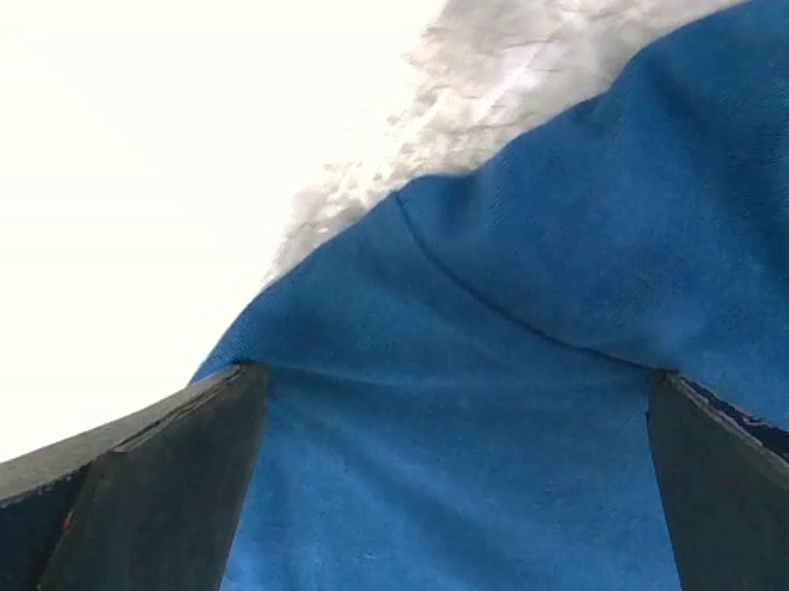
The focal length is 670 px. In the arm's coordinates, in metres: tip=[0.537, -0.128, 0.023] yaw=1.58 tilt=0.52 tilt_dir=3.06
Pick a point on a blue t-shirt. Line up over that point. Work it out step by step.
Blue t-shirt: pixel (779, 218)
Spot straight below the gripper: (454, 378)
Offset right in the picture ≈ 0.065 m
Offset up in the picture ≈ 0.038 m
Picture right, in the arm's axes = (cos(yaw), sin(yaw)) = (cos(1.58), sin(1.58)) = (-0.009, 1.000)
Picture up, in the arm's axes = (-sin(yaw), cos(yaw)) = (-1.000, -0.009)
Move = offset right × picture right + offset up × picture up = 0.065 × (-0.009, 1.000) + 0.038 × (-1.000, -0.009) = (-0.039, 0.065) m
Goal = tip + move = (0.537, -0.128) + (-0.039, 0.065) = (0.498, -0.063) m
Distance to move = √((-0.039)² + 0.065²) = 0.076 m
Lined up before moving (within 0.02 m)? 0.076 ≥ 0.02, so no
